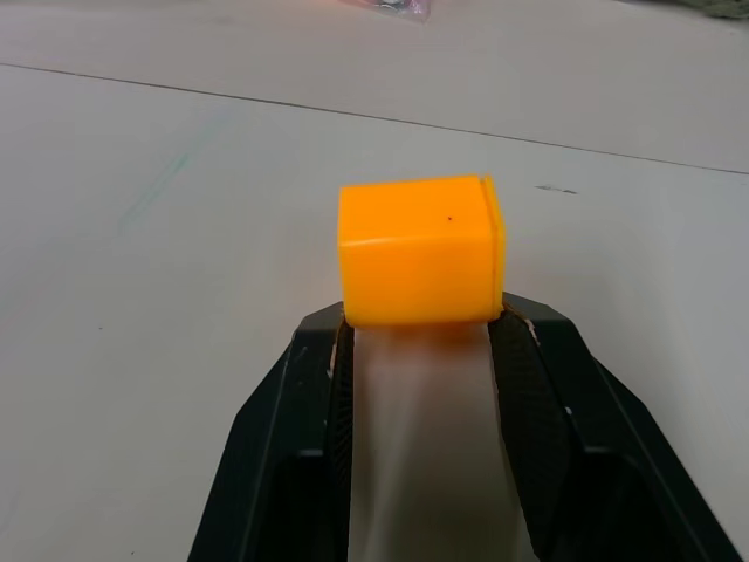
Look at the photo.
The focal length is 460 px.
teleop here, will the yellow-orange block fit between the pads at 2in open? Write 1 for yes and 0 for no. 1
